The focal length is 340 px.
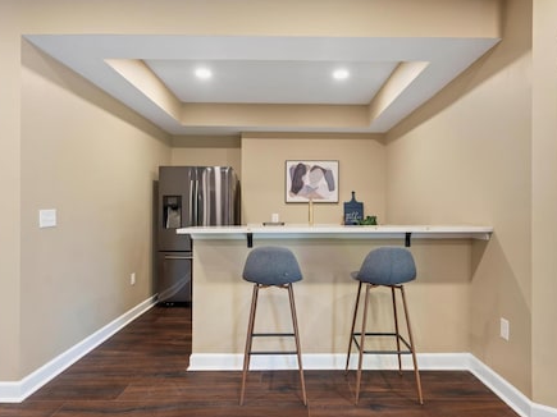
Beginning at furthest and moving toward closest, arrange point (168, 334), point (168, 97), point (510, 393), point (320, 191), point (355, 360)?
point (320, 191)
point (168, 97)
point (168, 334)
point (355, 360)
point (510, 393)

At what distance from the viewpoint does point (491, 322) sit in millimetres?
2216

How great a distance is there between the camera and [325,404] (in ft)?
6.72

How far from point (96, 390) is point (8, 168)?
154cm

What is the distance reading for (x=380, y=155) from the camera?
192 inches

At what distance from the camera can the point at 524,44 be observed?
1.89 meters

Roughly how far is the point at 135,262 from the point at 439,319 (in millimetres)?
3109

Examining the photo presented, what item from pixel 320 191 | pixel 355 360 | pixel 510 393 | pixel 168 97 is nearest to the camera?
pixel 510 393

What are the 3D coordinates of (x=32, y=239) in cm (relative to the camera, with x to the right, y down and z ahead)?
(-161, 20, 226)

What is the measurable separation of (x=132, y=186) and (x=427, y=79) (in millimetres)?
3127

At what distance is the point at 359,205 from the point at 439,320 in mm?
1237

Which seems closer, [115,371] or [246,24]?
[246,24]

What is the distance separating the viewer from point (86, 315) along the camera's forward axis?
2.88 meters

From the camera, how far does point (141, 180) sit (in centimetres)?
401

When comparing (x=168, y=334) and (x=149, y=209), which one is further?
(x=149, y=209)

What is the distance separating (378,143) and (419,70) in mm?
2268

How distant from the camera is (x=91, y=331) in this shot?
2941 mm

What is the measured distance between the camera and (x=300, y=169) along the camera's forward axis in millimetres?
4843

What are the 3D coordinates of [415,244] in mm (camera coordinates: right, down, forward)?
(1027, 271, 2485)

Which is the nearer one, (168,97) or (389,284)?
(389,284)

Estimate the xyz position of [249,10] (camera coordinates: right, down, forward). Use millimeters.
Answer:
(-179, -1225, 2085)

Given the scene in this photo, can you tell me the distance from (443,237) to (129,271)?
3110mm

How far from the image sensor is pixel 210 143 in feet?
16.8
